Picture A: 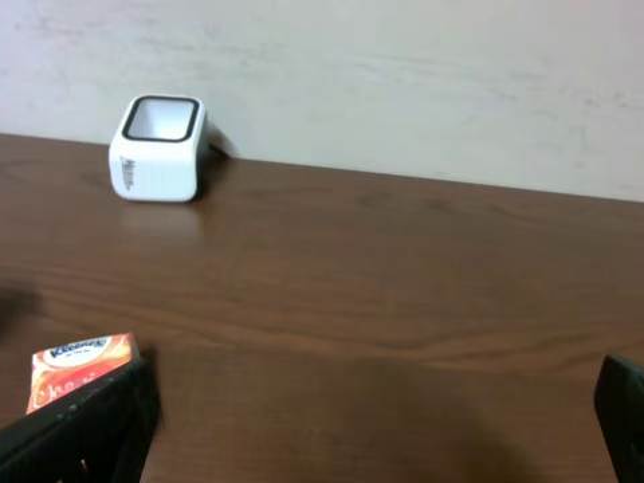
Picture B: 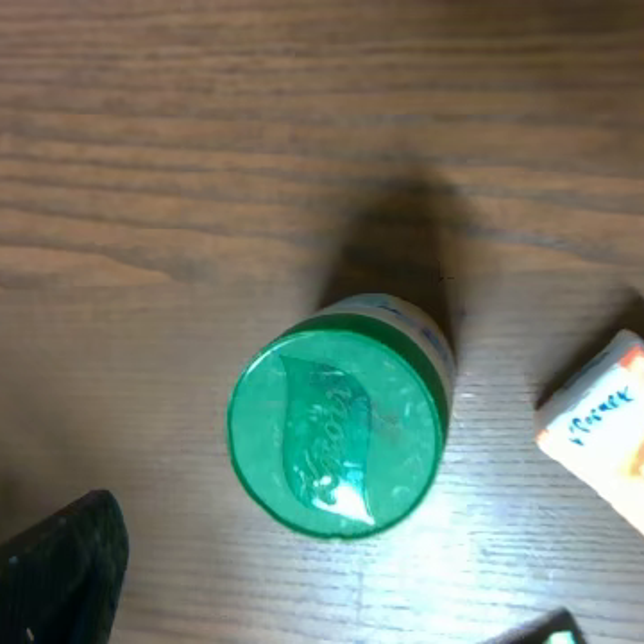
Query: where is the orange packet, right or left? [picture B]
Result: right
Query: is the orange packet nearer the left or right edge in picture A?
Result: left
